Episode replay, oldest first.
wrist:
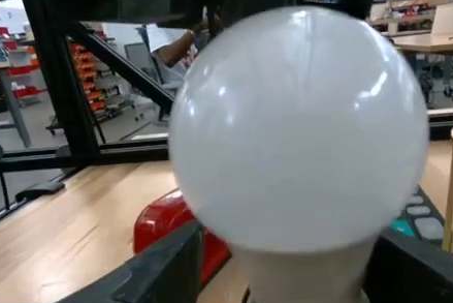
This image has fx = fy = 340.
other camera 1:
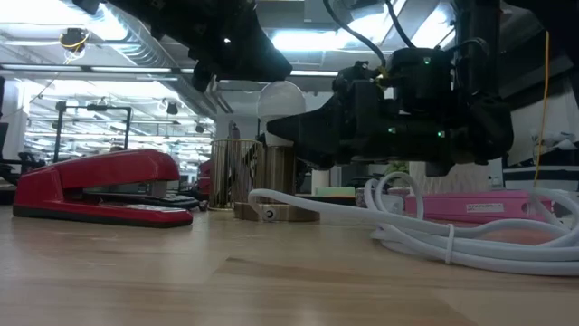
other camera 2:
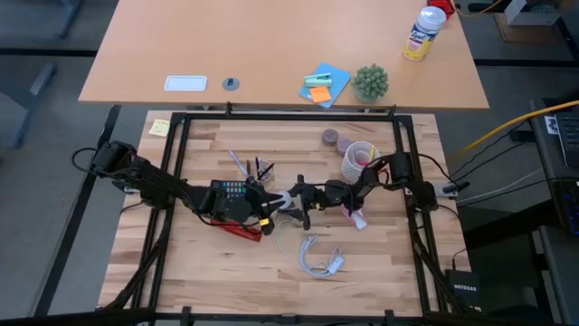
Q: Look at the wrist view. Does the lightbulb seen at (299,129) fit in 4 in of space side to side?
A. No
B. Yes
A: B
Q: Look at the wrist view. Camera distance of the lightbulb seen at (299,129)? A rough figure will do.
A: 2 in.
